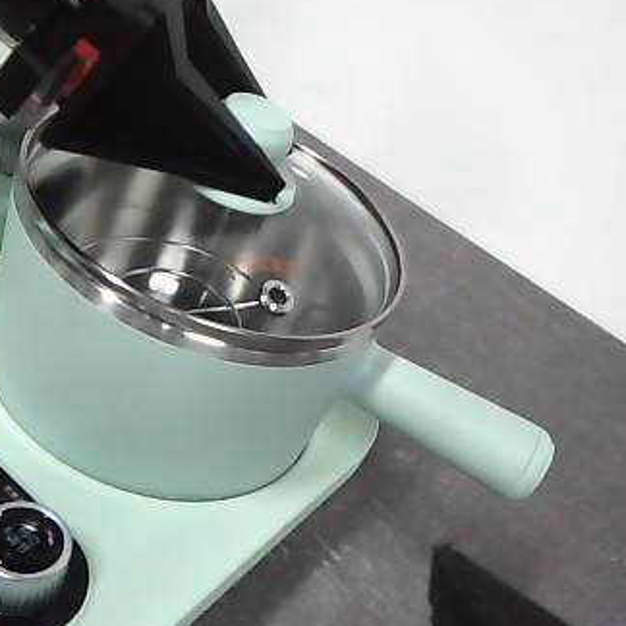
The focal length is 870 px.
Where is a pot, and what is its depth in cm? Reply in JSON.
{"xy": [178, 329], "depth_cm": 29.0}
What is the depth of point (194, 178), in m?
0.323
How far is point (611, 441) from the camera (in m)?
0.581
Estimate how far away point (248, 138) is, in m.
0.314
